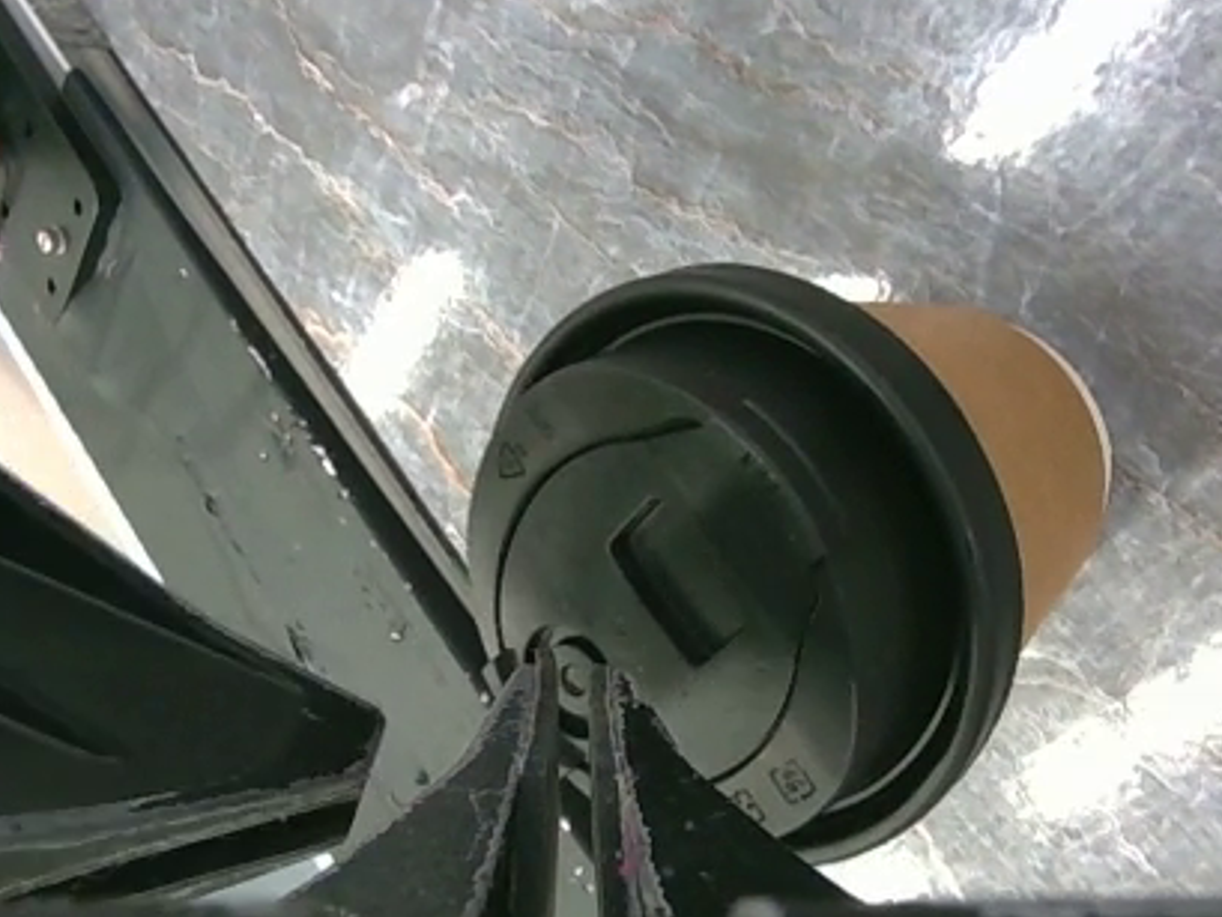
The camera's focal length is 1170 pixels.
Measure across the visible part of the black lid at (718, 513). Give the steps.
Real size ~ 7.5 cm
Opposite edges: (512, 391), (1008, 686)
Size in pixels = sqrt((1008 - 512)**2 + (686 - 391)**2) = 577 px
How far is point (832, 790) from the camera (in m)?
0.137
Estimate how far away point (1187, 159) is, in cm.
19.9
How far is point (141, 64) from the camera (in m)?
0.386
